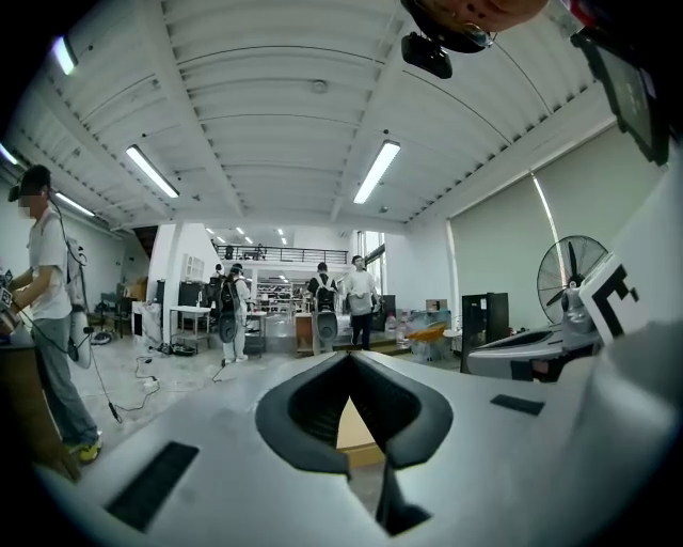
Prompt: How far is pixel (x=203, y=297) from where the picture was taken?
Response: Approx. 253 centimetres.

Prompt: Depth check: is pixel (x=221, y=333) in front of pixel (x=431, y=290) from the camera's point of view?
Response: Yes.

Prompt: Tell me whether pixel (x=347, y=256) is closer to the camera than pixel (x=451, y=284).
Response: No.

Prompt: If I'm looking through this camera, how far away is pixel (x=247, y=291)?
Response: Approx. 220 centimetres.

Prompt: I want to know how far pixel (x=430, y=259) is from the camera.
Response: Approx. 295 centimetres.

